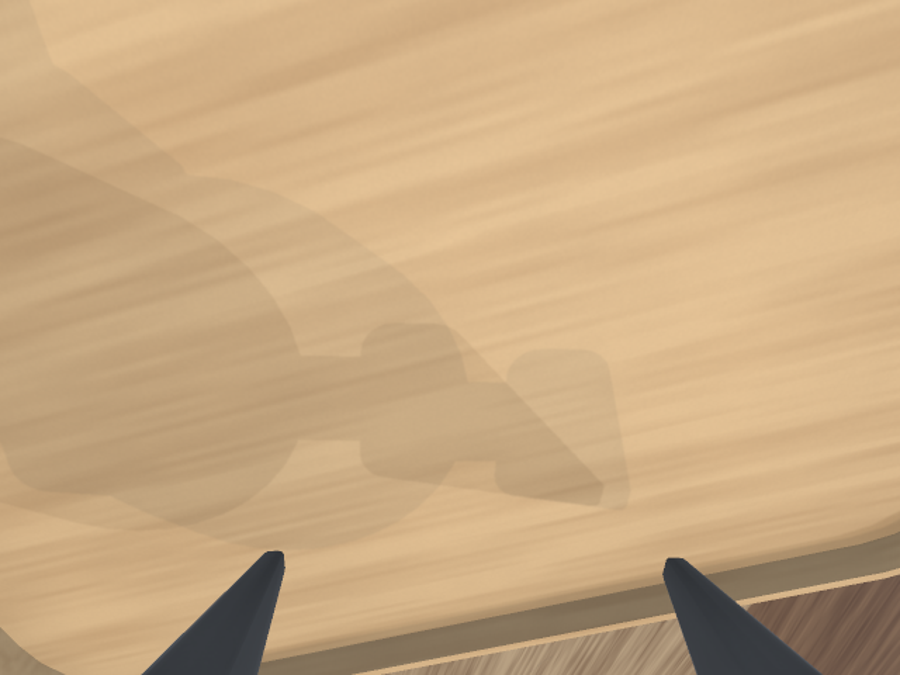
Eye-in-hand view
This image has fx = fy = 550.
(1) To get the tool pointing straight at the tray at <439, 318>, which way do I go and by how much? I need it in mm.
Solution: Left 8 millimetres / up 52 millimetres.
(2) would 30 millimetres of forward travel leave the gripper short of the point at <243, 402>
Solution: No.
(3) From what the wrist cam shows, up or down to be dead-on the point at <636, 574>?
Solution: Down.
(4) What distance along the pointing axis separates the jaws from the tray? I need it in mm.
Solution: Roughly 13 millimetres.
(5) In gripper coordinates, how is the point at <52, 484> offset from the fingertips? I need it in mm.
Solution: Left 96 millimetres / up 11 millimetres / forward 14 millimetres.
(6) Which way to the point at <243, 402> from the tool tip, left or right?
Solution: Left.
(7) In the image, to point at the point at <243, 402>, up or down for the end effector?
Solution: Up.
